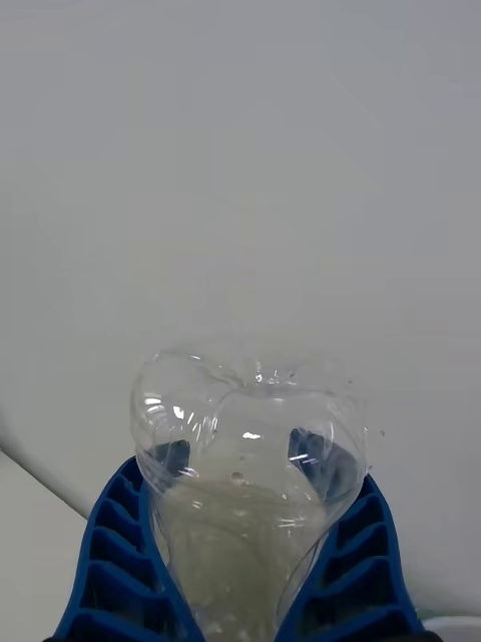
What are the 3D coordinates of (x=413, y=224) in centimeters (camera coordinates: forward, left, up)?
(24.1, -10.9, 6.1)

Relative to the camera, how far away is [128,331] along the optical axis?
1.314 ft

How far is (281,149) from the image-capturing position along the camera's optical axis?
26.8cm

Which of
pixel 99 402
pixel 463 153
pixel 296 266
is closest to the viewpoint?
pixel 463 153

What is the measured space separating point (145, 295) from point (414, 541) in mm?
309

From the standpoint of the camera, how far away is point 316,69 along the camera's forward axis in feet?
0.785

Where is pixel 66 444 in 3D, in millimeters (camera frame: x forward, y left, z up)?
(536, 233, -166)

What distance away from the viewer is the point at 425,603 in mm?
302

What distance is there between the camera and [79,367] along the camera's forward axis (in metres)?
0.465

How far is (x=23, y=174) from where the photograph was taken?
1.305ft

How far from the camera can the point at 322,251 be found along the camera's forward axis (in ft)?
0.908

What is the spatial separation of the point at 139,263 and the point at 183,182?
0.296ft

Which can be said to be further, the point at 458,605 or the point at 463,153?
the point at 458,605

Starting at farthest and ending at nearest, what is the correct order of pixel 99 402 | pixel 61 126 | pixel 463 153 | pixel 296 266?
1. pixel 99 402
2. pixel 61 126
3. pixel 296 266
4. pixel 463 153

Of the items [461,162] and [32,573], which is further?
[32,573]

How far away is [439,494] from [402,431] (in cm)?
5.3

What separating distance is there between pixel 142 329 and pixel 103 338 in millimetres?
62

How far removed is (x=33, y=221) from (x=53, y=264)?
1.94 inches

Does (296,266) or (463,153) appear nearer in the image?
(463,153)

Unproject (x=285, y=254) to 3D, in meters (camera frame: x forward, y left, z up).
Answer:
(0.292, -0.036, 0.051)

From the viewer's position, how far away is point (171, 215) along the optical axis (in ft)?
1.081

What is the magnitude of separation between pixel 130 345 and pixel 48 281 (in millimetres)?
125

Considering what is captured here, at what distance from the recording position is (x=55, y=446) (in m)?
0.554
